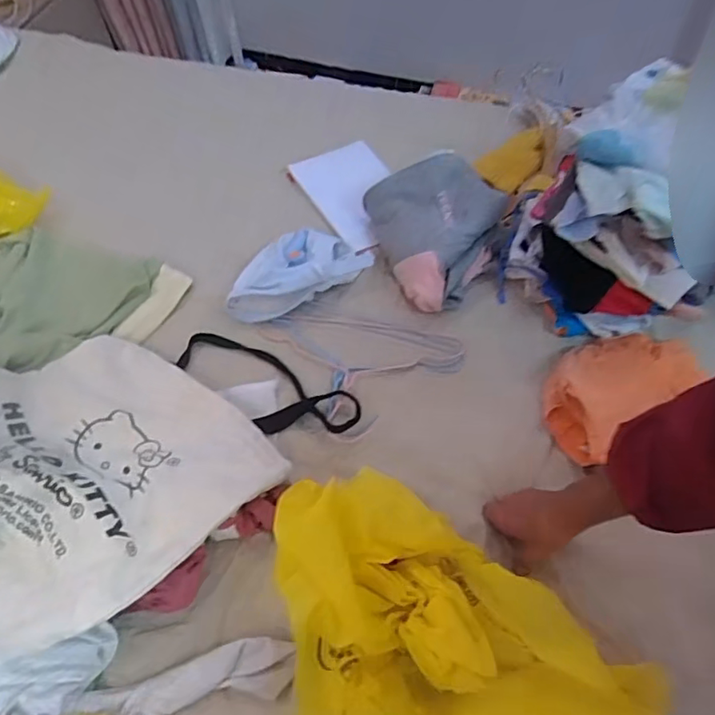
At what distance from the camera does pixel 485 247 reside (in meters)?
0.773

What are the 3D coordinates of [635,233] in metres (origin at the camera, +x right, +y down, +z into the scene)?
(0.313, -0.140, 0.615)

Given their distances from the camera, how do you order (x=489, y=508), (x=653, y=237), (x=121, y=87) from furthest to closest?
(x=121, y=87), (x=489, y=508), (x=653, y=237)

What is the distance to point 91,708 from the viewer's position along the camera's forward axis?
513mm

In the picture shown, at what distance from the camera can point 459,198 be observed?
77.4cm

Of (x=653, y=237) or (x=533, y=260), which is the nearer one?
(x=653, y=237)

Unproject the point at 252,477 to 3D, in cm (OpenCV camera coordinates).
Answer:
(-11.5, 13.1, 59.5)

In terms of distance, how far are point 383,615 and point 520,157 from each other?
770mm

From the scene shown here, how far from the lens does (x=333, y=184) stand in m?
0.918

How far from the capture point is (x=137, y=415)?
0.642m

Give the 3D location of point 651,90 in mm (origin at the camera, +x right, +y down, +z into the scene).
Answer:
(325, -295, 603)

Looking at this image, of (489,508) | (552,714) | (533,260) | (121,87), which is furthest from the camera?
(121,87)

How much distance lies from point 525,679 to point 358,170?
0.749m

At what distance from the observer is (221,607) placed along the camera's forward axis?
0.582m

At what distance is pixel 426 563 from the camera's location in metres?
0.549

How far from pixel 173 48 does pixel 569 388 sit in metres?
1.818

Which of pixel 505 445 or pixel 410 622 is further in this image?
pixel 505 445

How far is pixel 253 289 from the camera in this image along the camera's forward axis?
0.726m

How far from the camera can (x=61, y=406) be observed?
0.629m

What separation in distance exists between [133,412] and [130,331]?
141mm

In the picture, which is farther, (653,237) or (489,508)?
(489,508)

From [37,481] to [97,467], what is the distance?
0.071m

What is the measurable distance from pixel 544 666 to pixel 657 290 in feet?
1.351
